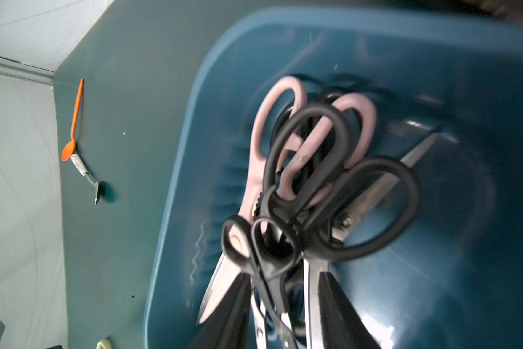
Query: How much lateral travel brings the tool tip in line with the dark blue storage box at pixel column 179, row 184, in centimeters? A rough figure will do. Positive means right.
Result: -6
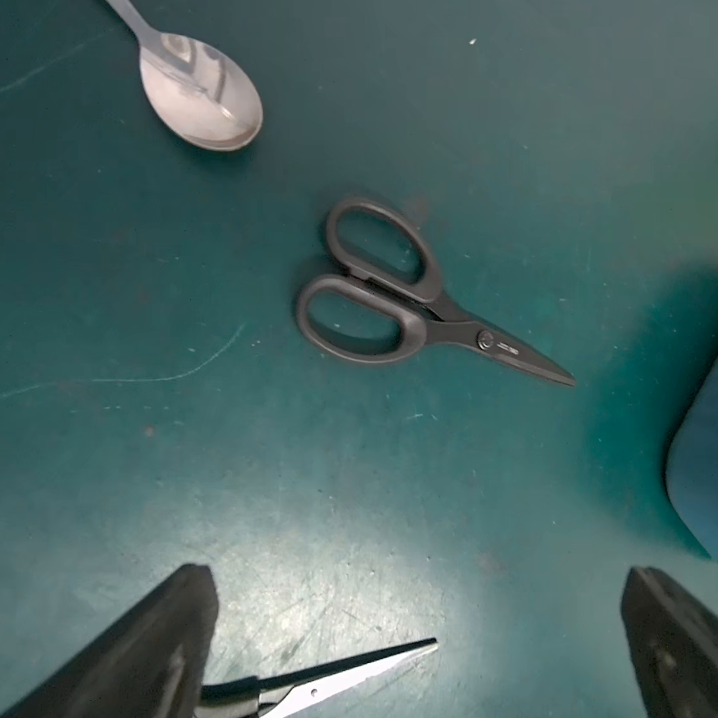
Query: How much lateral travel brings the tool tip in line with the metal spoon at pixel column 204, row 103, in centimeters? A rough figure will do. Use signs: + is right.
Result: -8
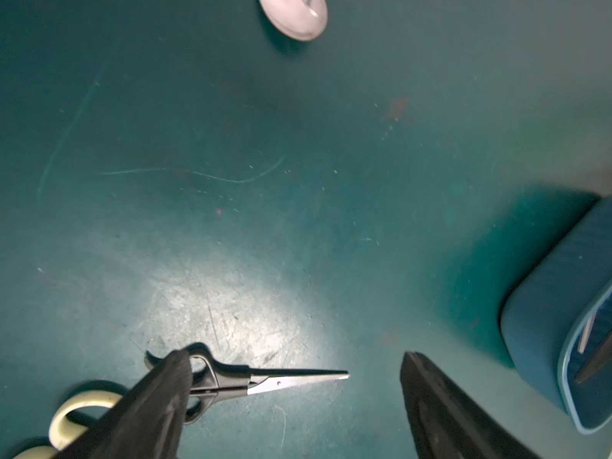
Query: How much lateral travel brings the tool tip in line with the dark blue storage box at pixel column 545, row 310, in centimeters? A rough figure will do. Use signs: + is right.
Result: +24
